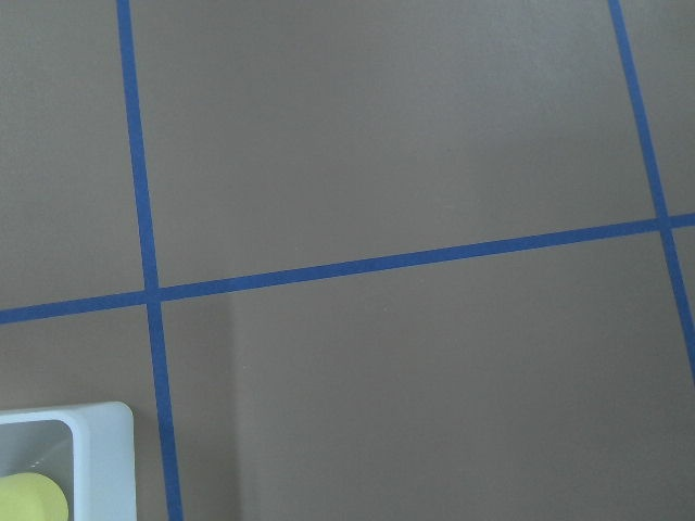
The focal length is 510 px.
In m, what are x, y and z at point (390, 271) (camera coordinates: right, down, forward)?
(0.032, 0.006, 0.382)

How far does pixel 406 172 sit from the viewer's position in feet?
1.29

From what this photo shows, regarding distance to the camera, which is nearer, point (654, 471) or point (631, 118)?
point (654, 471)

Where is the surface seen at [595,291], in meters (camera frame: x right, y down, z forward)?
(0.192, 0.022, 0.391)

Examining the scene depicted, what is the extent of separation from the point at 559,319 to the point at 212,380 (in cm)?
26.4

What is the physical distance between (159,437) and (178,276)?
115mm

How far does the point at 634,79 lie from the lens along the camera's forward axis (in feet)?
1.36

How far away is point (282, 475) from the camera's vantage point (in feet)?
1.18

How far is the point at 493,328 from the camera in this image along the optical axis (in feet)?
1.25

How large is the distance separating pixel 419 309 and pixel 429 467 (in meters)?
0.11

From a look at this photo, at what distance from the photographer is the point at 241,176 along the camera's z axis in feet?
1.26

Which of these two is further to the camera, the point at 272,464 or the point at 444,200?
the point at 444,200

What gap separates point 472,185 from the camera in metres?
0.40

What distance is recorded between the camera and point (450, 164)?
395 millimetres

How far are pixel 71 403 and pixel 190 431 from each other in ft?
0.28

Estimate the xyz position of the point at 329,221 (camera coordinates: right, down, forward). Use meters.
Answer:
(-0.014, -0.032, 0.383)

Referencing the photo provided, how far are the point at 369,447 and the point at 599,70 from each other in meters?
0.35

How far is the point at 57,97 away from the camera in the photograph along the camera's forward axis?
38.1cm

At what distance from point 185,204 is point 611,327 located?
338 millimetres

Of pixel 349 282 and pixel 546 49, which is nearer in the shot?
pixel 349 282

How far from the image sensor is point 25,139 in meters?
0.38
